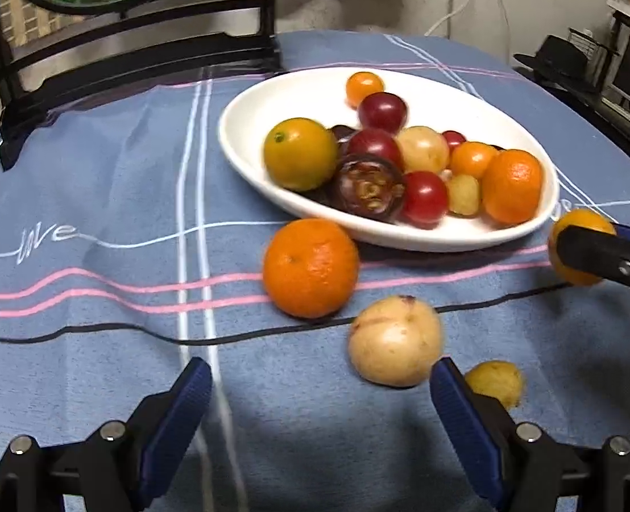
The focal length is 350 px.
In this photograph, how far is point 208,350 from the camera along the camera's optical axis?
15.1 cm

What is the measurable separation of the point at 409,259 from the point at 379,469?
0.112m

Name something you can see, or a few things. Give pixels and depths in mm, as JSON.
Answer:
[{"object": "black stand", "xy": [140, 67], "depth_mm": 336}, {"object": "small yellow fruit", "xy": [496, 382], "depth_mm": 121}, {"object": "mandarin", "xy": [310, 267], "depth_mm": 145}, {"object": "pale round fruit", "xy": [396, 341], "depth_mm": 130}, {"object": "white plate", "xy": [251, 107], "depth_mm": 263}]

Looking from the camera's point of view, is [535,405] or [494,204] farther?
[494,204]

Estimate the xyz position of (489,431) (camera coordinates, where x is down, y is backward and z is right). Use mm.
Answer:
(43, -71, 43)

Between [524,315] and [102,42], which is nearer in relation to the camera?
[524,315]

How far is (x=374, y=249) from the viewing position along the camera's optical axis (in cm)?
19.3

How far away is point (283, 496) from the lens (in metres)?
0.109

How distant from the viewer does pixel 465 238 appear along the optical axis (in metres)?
0.156

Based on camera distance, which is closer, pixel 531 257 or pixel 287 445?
pixel 287 445

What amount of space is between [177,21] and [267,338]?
1034 millimetres

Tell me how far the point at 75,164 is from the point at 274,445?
0.941ft

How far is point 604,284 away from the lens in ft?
0.564

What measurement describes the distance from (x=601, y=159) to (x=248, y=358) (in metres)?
0.410

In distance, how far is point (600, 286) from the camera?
0.561 feet

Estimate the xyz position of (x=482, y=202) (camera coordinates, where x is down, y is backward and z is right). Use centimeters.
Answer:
(-3.4, -19.8, 10.4)

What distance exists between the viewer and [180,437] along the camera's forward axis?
0.269 feet

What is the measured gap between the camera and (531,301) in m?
0.167
